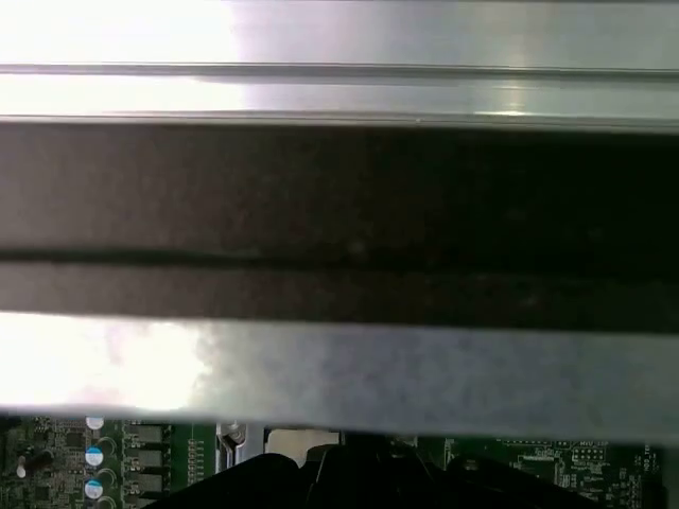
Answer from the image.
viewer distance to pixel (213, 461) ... 0.18 metres
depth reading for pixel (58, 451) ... 0.18 metres
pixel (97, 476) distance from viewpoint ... 0.18 metres
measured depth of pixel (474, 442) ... 0.17 metres
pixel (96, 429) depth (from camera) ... 0.18 metres
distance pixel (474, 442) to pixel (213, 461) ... 0.11 metres
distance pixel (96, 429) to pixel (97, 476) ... 0.02 metres
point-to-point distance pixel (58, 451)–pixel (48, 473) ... 0.01 metres
